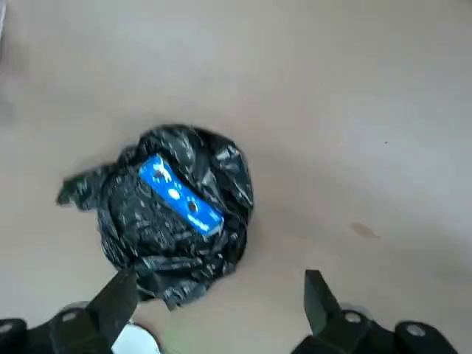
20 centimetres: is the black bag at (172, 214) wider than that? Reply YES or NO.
YES
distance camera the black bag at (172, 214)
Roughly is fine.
Approx. 24 inches
